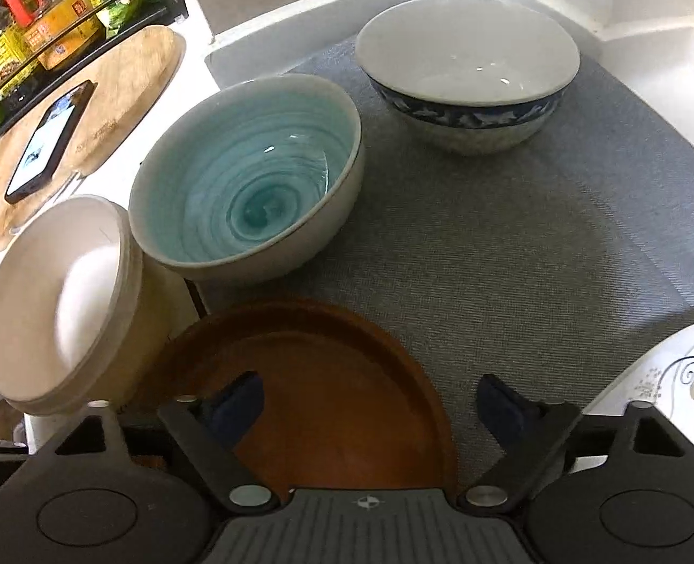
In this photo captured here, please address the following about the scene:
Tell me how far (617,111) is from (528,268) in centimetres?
13.5

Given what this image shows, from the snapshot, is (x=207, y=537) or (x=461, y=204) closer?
(x=207, y=537)

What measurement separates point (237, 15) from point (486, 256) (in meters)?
0.246

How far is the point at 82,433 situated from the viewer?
0.238 ft

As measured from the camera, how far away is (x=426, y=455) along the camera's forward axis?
15.0 centimetres

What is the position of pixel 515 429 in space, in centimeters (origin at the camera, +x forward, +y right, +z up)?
(9.3, 4.3, -3.8)

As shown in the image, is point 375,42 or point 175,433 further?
point 375,42

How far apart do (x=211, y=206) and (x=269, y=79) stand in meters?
0.082

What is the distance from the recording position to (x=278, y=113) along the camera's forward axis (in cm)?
22.7

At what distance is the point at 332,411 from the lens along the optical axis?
6.68 inches

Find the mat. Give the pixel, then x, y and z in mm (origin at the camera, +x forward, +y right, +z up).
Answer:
(535, 249), at (191, 96, 17)

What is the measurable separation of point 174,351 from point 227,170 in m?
0.112

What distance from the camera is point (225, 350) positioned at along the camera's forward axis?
19.2 cm

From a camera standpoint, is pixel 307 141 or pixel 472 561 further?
pixel 307 141

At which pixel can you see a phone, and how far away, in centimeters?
[51, 134], 34.3 centimeters

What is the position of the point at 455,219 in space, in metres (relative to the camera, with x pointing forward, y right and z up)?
(0.210, 0.058, 0.034)

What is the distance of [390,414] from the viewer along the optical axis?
0.163 metres

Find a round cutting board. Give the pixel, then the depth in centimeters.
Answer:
[107,89], 36.6 centimeters

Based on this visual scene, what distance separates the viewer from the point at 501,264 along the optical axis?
192 mm

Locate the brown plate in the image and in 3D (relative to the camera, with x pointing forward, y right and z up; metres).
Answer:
(321,399), at (0.173, -0.012, -0.052)

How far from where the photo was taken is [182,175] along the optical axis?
211 mm
